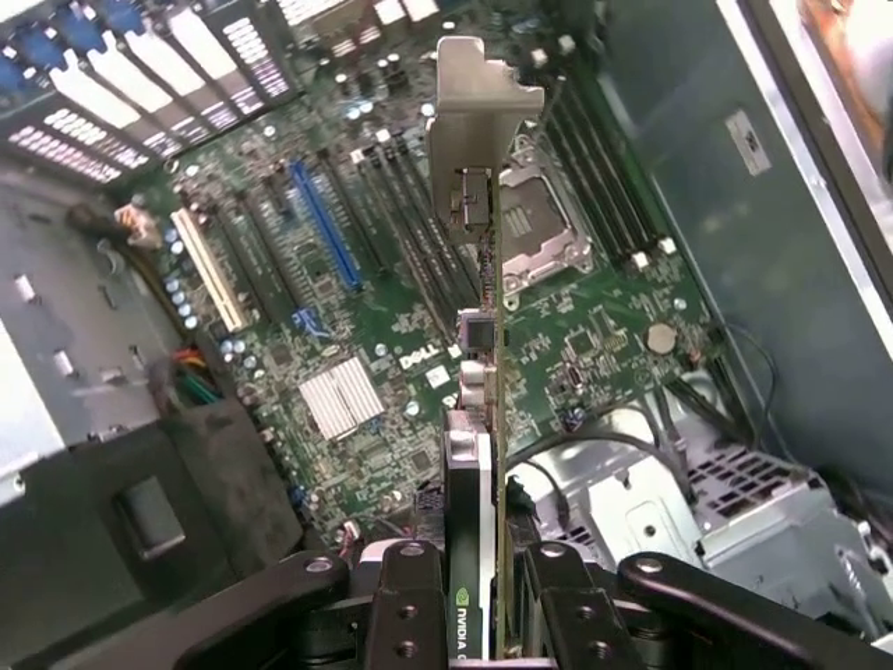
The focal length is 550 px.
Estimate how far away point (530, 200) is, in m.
0.37
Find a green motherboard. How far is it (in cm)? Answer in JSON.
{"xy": [309, 254], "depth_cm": 36.9}
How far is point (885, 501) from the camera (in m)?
0.28
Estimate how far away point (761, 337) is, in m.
0.33
